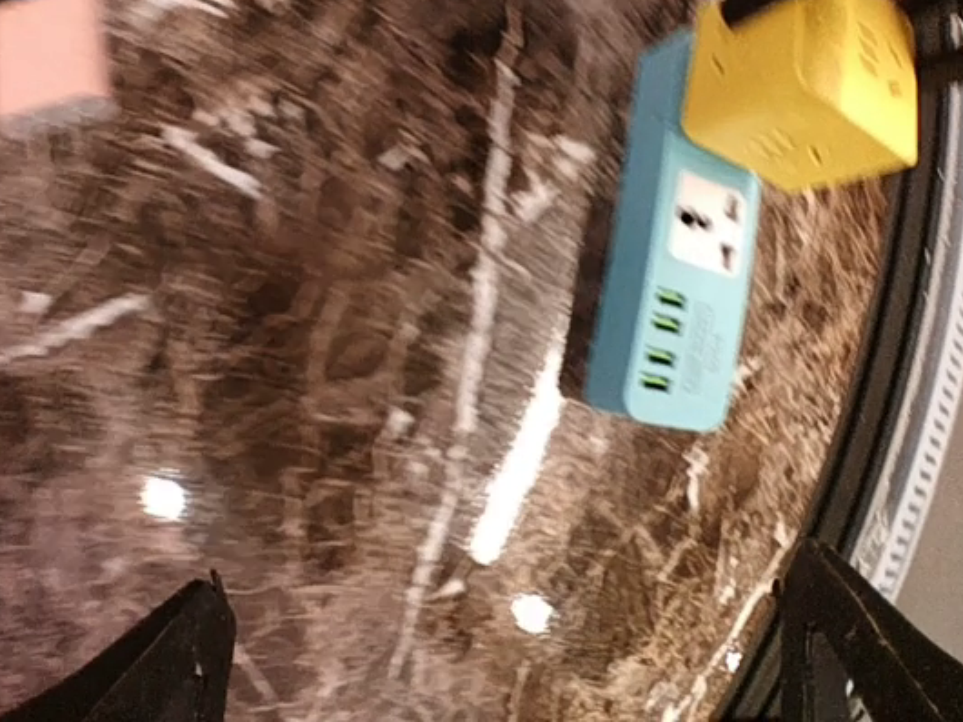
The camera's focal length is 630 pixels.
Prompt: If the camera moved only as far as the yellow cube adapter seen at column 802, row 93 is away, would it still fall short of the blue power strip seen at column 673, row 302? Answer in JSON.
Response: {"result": "yes"}

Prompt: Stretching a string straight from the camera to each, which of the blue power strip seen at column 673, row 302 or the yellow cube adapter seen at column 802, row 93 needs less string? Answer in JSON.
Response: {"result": "the yellow cube adapter"}

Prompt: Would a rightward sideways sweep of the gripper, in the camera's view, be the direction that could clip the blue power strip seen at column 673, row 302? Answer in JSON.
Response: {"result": "yes"}

